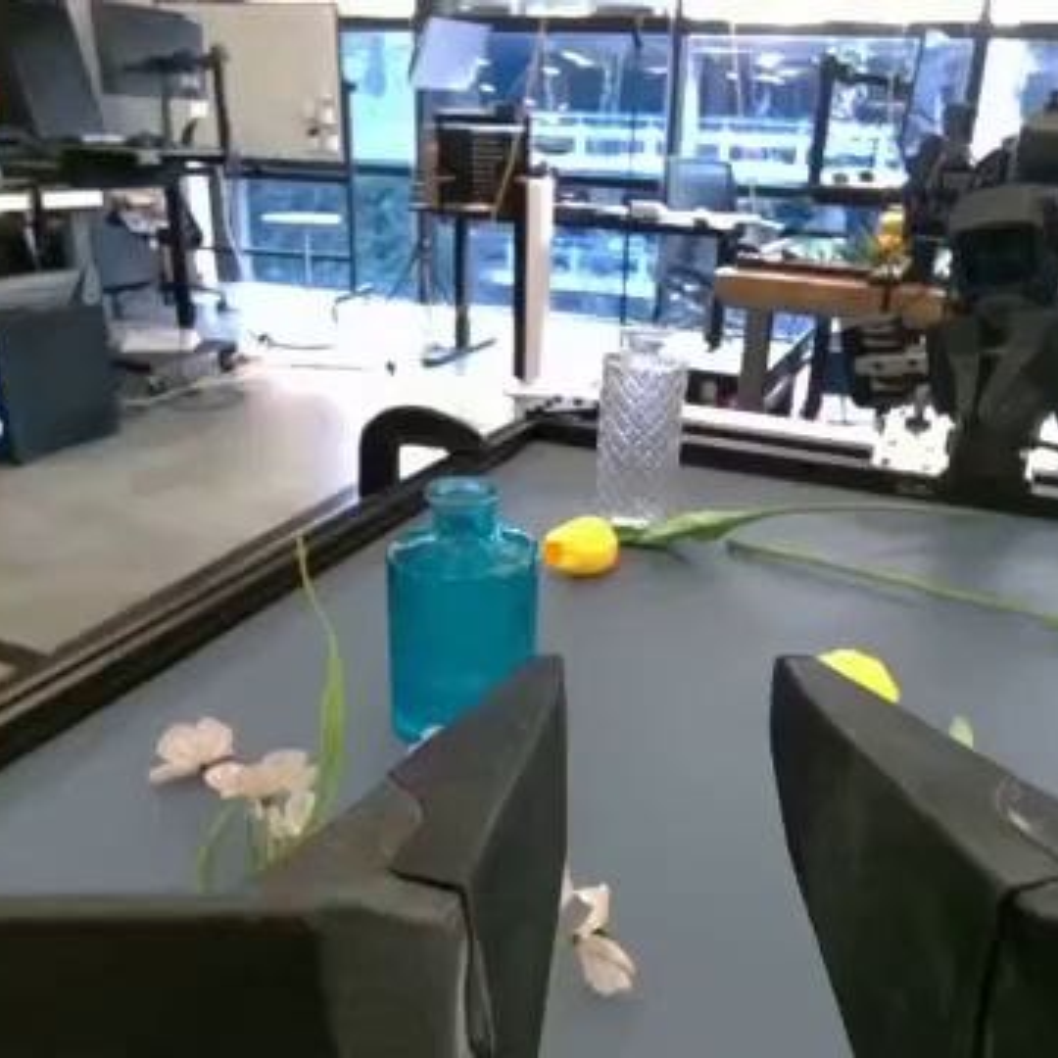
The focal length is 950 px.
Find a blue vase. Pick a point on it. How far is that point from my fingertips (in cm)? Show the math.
Where the fingertips would meet: at (671, 705), depth ~ 11.0 cm
Blue vase: at (465, 559), depth ~ 36.8 cm
Ahead = object depth - fingertip depth = 36.8 - 11.0 = 25.8 cm
Right of the fingertips ~ -5.5 cm
Down from the fingertips ~ -1.1 cm
Straight-line distance = sqrt(ahead**2 + right**2 + down**2) = sqrt(25.8**2 + (-5.5)**2 + (-1.1)**2) = 26.4 cm
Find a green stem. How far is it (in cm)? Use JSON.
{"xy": [739, 545], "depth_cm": 61.4}
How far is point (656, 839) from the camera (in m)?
0.35
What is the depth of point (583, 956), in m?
0.29
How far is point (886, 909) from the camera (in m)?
0.07
